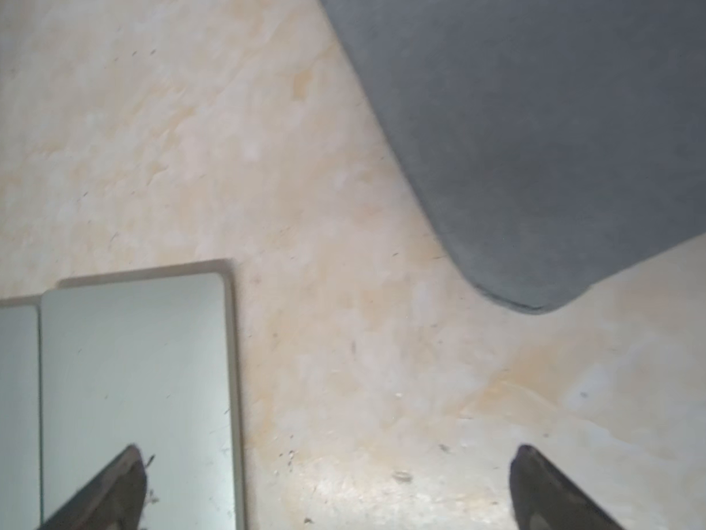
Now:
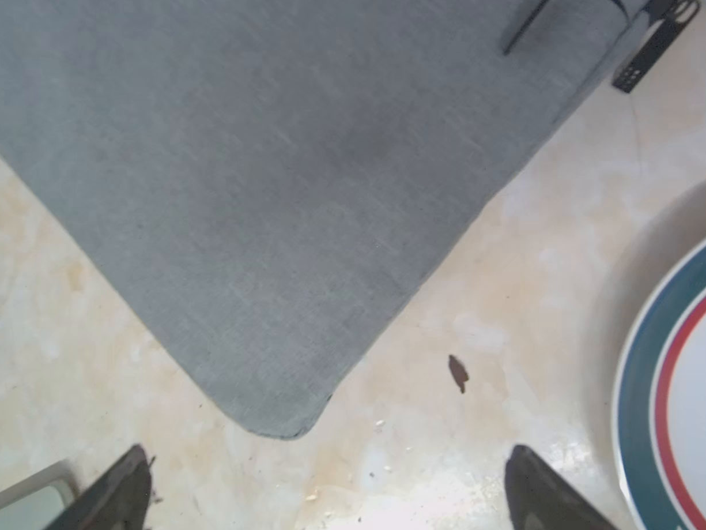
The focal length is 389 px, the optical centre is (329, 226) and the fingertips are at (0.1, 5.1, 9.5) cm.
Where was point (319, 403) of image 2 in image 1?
[592, 282]
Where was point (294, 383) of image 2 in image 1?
[569, 250]
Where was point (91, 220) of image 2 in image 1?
[376, 7]
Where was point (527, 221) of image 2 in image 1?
out of view
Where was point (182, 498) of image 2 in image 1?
[341, 337]
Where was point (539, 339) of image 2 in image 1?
out of view
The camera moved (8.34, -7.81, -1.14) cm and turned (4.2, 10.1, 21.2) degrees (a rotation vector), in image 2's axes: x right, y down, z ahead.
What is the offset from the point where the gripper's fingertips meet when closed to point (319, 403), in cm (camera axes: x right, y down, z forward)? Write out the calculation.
Same point in image 1: (592, 282)
Lens distortion: small
Corrected for the turn = (592, 282) rotated by (-4.2, -10.1, -21.2) degrees = (511, 225)
Shift in x = 511 - 319 = 192 px
Pixels from centre = 511 - 329 = 182 px
Depth = (focal length · move right - pixels from centre · move ahead) / shift = (389 · 8.34 - 182 · (-1.14)) / 192 = (3244.26 - (-207.48)) / 192 = 3451.74 / 192 = 18.0 cm
Right of the camera ≈ -0.5 cm
Down from the camera ≈ 7.6 cm
From the fingertips = (right, down, depth) - fingertips = (-0.5, 7.6, 18.0) - (0.1, 5.1, 9.5) = (-0.6, 2.5, 8.5) cm
If I closed now, would that point be between the fingertips? no
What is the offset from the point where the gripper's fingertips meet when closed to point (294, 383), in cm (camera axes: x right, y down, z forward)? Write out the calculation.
Same point in image 1: (569, 250)
Lens distortion: small
Corrected for the turn = (569, 250) rotated by (-4.2, -10.1, -21.2) degrees = (482, 206)
Shift in x = 482 - 294 = 188 px
Pixels from centre = 482 - 329 = 153 px
Depth = (focal length · move right - pixels from centre · move ahead) / shift = (389 · 8.34 - 153 · (-1.14)) / 188 = (3244.26 - (-174.42)) / 188 = 3418.68 / 188 = 18.2 cm
Right of the camera ≈ -1.6 cm
Down from the camera ≈ 6.8 cm
From the fingertips = (right, down, depth) - fingertips = (-1.6, 6.8, 18.2) - (0.1, 5.1, 9.5) = (-1.7, 1.7, 8.7) cm
If I closed now, would that point be between the fingertips? no
